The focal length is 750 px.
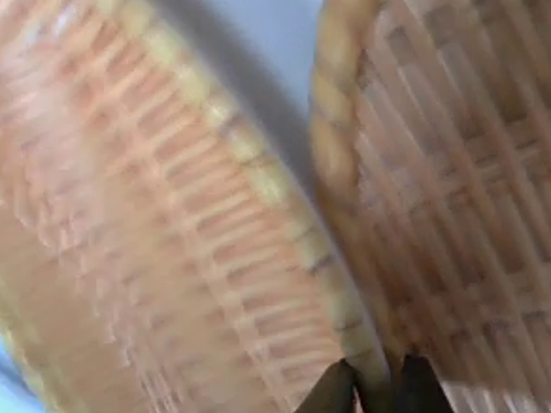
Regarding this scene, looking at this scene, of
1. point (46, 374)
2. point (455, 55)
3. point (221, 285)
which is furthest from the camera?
point (46, 374)

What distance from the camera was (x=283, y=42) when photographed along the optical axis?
0.156 metres

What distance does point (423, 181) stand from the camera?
5.50 inches

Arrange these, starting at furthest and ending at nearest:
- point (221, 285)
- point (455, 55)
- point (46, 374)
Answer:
point (46, 374) → point (221, 285) → point (455, 55)

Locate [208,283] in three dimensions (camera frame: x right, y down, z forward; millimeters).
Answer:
(-16, 20, 192)

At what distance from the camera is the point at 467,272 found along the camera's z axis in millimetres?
143

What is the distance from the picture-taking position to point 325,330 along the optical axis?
17.3 centimetres

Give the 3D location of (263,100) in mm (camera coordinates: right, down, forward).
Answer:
(-2, -22, 165)

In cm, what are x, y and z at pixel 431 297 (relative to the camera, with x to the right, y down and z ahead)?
(3.2, 1.8, 14.9)

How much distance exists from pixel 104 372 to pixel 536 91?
146mm

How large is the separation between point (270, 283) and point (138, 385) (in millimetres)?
60

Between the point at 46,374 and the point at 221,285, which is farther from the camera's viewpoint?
the point at 46,374

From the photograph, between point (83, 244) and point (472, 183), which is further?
point (83, 244)

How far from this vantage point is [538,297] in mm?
135

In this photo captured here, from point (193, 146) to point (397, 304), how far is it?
0.196 feet

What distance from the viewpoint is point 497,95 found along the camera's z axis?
0.412 feet

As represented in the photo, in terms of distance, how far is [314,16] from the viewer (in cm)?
15.0

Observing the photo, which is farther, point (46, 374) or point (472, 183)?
point (46, 374)

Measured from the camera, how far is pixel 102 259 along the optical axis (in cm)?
20.8

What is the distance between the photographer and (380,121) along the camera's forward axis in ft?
0.456

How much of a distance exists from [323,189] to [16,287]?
106 millimetres

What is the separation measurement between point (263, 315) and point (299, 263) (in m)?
0.022
